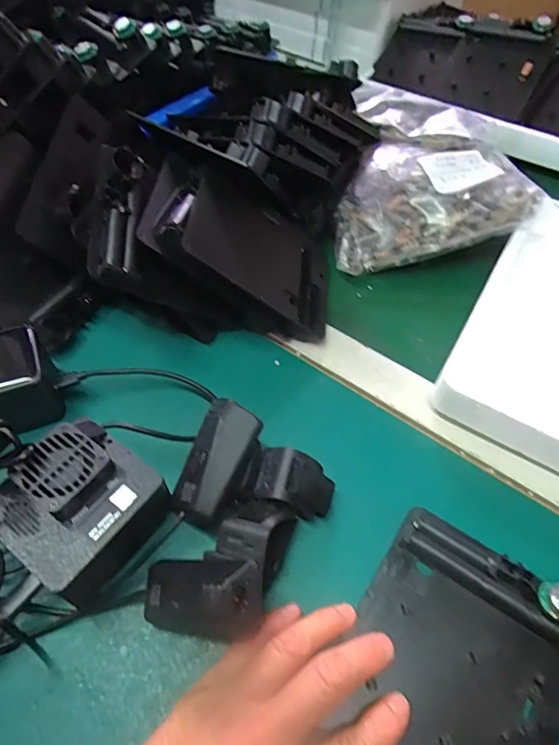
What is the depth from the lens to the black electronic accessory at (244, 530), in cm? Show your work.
Edges: (253, 414), (161, 630)
True size parallel to the image plane ≈ 13.0 cm
Apparent size = √((253 − 161)² + (630 − 414)²) = 235 px
Focal length ≈ 460 px
Depth = focal length × true size / apparent size = 460 × 13.0 / 235 = 25.4 cm
